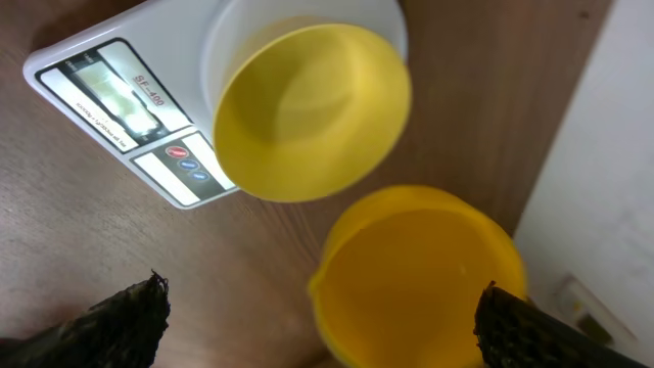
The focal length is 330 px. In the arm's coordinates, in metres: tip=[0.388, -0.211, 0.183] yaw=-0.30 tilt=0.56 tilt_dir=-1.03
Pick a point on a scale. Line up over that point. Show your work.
Scale: at (133, 77)
Where the gripper would land: (215, 68)
Offset right in the picture ≈ -0.046 m
Offset up in the picture ≈ -0.006 m
Picture right, in the arm's axes = (cos(yaw), sin(yaw)) = (cos(-0.30), sin(-0.30)) = (0.955, -0.296)
Picture up, in the arm's axes = (-sin(yaw), cos(yaw)) = (0.296, 0.955)
Move = offset right · picture right + offset up · picture up = -0.046 · (0.955, -0.296) + (-0.006) · (0.296, 0.955) = (-0.046, 0.008) m
Target = tip + move = (0.388, -0.211) + (-0.046, 0.008) = (0.342, -0.203) m
Length of the move = √((-0.046)² + 0.008²) = 0.047 m
Already lined up (within 0.02 m)? 0.047 ≥ 0.02, so no
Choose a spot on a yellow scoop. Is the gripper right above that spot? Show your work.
Yellow scoop: at (312, 113)
Where the gripper would land: (215, 68)
Offset right in the picture ≈ 0.057 m
Offset up in the picture ≈ -0.046 m
Picture right, in the arm's axes = (cos(yaw), sin(yaw)) = (cos(-0.30), sin(-0.30)) = (0.955, -0.296)
Picture up, in the arm's axes = (-sin(yaw), cos(yaw)) = (0.296, 0.955)
Move = offset right · picture right + offset up · picture up = 0.057 · (0.955, -0.296) + (-0.046) · (0.296, 0.955) = (0.041, -0.061) m
Target = tip + move = (0.388, -0.211) + (0.041, -0.061) = (0.429, -0.272) m
Length of the move = √(0.041² + (-0.061)²) = 0.073 m
Lined up (within 0.02 m)? 0.073 ≥ 0.02, so no
